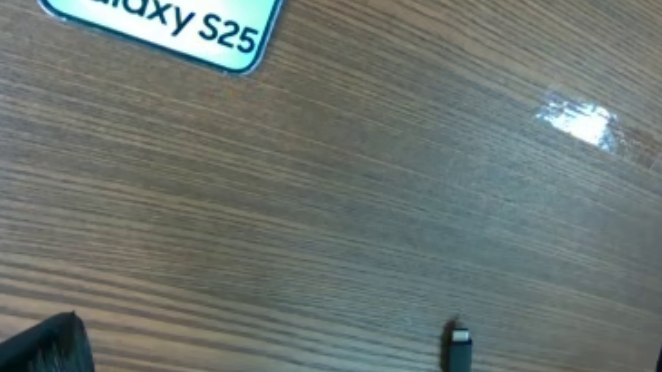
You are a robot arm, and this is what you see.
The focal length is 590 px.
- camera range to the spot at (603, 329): 32.8 centimetres
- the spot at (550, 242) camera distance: 29.0 centimetres
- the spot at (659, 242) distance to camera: 31.8 centimetres
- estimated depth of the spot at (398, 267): 26.5 centimetres
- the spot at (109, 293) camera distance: 22.8 centimetres
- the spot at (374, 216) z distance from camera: 25.2 centimetres
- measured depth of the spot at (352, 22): 21.7 centimetres
